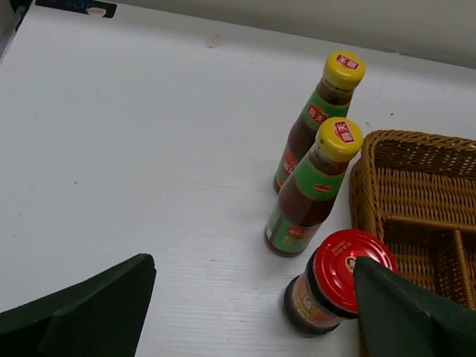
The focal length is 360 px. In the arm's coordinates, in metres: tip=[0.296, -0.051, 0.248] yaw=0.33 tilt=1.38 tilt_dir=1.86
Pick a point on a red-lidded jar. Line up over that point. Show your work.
Red-lidded jar: pixel (319, 299)
Spot straight below the gripper: (213, 350)
Offset right in the image ≈ 0.073 m
Offset up in the image ≈ 0.024 m
Image right, in the arm's axes = (cos(yaw), sin(yaw)) = (cos(0.33), sin(0.33)) = (0.946, 0.324)
Image up, in the arm's axes = (-sin(yaw), cos(yaw)) = (-0.324, 0.946)
Move = offset right · image right + offset up · image up = 0.073 · (0.946, 0.324) + 0.024 · (-0.324, 0.946) = (0.061, 0.046) m
Target = tip + move = (0.296, -0.051) + (0.061, 0.046) = (0.357, -0.005) m
Length of the move = √(0.061² + 0.046²) = 0.076 m
Lined up already (within 0.02 m)? 0.076 ≥ 0.02, so no
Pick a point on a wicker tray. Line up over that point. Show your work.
Wicker tray: pixel (468, 212)
Spot straight below the gripper: (213, 350)
Offset right in the image ≈ 0.323 m
Offset up in the image ≈ 0.181 m
Image right, in the arm's axes = (cos(yaw), sin(yaw)) = (cos(0.33), sin(0.33)) = (0.946, 0.324)
Image up, in the arm's axes = (-sin(yaw), cos(yaw)) = (-0.324, 0.946)
Move = offset right · image right + offset up · image up = 0.323 · (0.946, 0.324) + 0.181 · (-0.324, 0.946) = (0.247, 0.276) m
Target = tip + move = (0.296, -0.051) + (0.247, 0.276) = (0.543, 0.225) m
Length of the move = √(0.247² + 0.276²) = 0.370 m
Lined up already (within 0.02 m)? 0.370 ≥ 0.02, so no
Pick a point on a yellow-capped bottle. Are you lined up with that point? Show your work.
Yellow-capped bottle: pixel (307, 196)
Spot straight below the gripper: (213, 350)
Offset right in the image ≈ 0.063 m
Offset up in the image ≈ 0.109 m
Image right, in the arm's axes = (cos(yaw), sin(yaw)) = (cos(0.33), sin(0.33)) = (0.946, 0.324)
Image up, in the arm's axes = (-sin(yaw), cos(yaw)) = (-0.324, 0.946)
Move = offset right · image right + offset up · image up = 0.063 · (0.946, 0.324) + 0.109 · (-0.324, 0.946) = (0.024, 0.124) m
Target = tip + move = (0.296, -0.051) + (0.024, 0.124) = (0.320, 0.073) m
Length of the move = √(0.024² + 0.124²) = 0.126 m
Lined up (within 0.02 m)? 0.126 ≥ 0.02, so no
